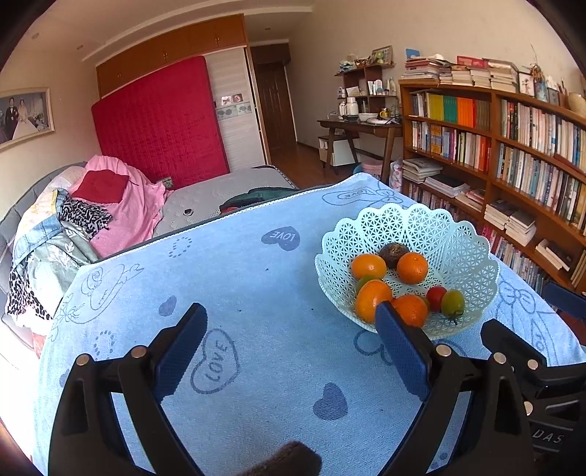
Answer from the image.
**Question:** Using depth, how far is pixel (163, 153) from pixel (203, 192) in metres? Reply in plain English.
**Answer:** Taking depth into account, pixel (163, 153) and pixel (203, 192) are 1.34 metres apart.

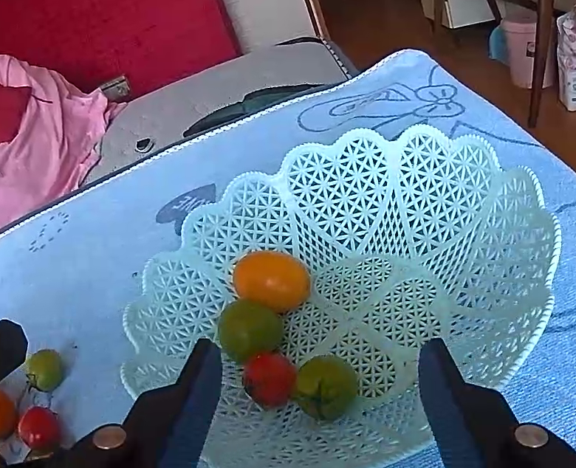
**Question:** Using depth, how far is pixel (488, 22) from pixel (359, 92) in metres? Reply in plain English.
**Answer:** Taking depth into account, pixel (488, 22) and pixel (359, 92) are 2.54 metres apart.

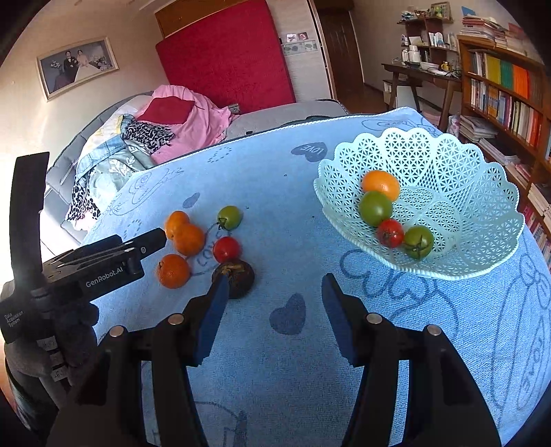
**Question:** Using depth, how far is pixel (136, 147) from pixel (178, 242) in metres? Reply in plain English.
**Answer:** Taking depth into account, pixel (136, 147) and pixel (178, 242) are 1.06 metres apart.

